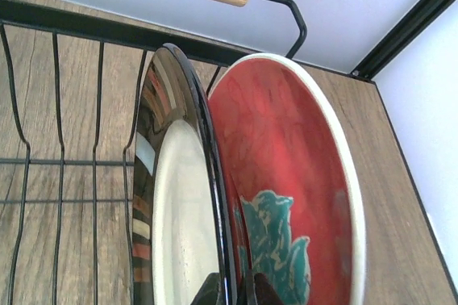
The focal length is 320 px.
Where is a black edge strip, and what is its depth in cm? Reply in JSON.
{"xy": [381, 52], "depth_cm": 57.4}
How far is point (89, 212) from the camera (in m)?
0.28
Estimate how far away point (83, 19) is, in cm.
18.6
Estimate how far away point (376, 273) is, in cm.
37.9
